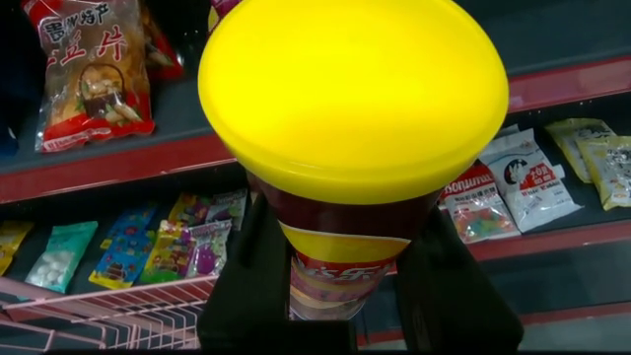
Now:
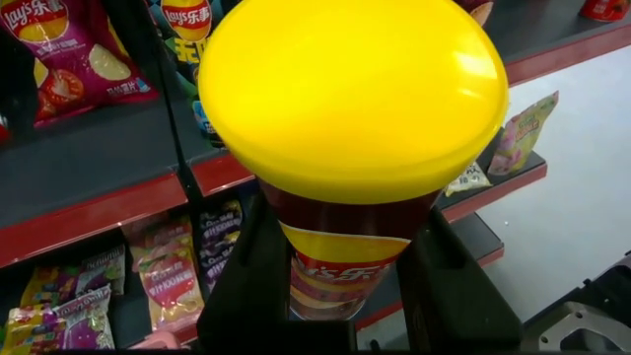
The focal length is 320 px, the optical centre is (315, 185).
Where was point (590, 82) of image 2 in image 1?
out of view
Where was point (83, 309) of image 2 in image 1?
[209, 234]
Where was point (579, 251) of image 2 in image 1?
out of view
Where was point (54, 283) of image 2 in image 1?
[192, 208]
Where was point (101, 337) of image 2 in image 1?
[218, 261]
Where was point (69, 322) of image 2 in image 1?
[198, 242]
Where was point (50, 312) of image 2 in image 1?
[187, 230]
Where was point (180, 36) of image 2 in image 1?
out of view
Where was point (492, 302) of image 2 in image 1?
on the gripper
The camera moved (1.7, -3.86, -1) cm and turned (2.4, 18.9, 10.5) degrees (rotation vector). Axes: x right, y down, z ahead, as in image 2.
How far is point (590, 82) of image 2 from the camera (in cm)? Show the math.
Match in image 1: out of view, so can't triangulate
Estimated depth: about 196.6 cm
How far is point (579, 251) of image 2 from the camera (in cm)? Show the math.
Match in image 1: out of view, so can't triangulate
Estimated depth: about 135.1 cm
